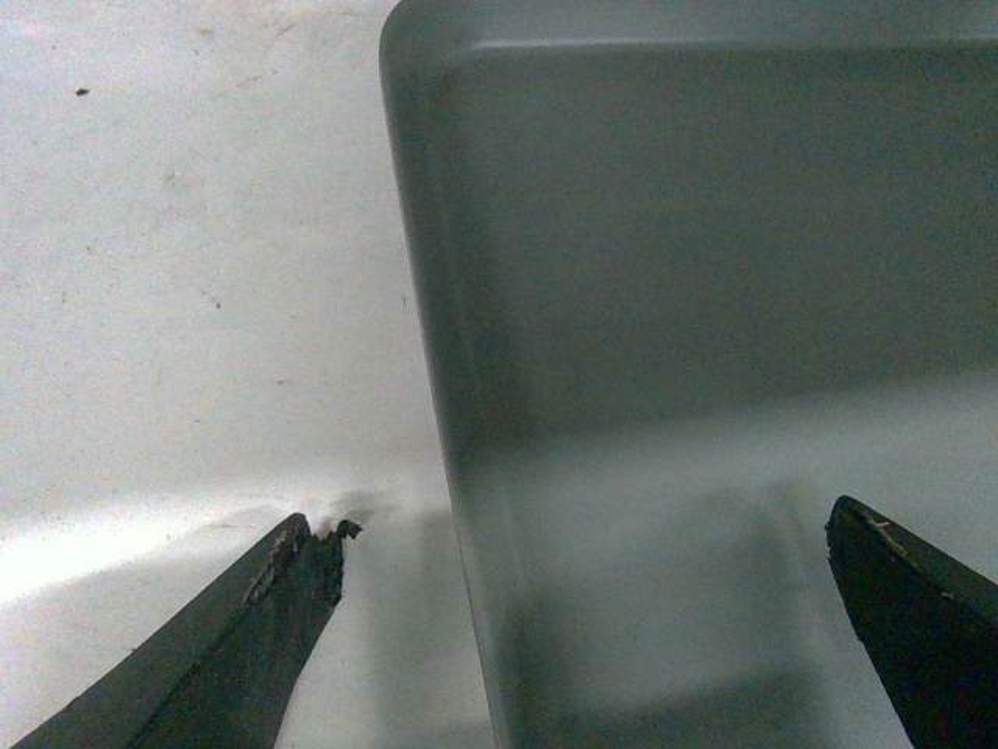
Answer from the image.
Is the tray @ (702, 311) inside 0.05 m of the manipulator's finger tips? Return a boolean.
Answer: False
